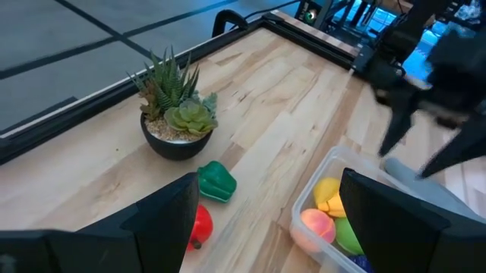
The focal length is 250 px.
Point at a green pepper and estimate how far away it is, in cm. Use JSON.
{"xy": [216, 180], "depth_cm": 32.1}
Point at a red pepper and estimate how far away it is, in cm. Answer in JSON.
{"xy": [201, 232], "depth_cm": 27.0}
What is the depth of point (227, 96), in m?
0.503
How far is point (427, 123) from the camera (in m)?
0.634
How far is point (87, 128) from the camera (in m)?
0.369
